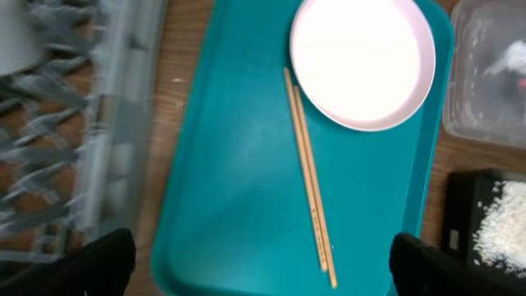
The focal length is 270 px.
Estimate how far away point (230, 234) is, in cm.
29.9
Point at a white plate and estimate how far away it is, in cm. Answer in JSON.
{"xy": [362, 44], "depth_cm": 33.2}
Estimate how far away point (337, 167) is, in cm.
32.5
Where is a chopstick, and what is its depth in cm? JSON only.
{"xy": [324, 247], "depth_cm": 31.6}
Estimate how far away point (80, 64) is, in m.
0.272
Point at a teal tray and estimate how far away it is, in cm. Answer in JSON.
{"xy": [234, 247], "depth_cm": 30.0}
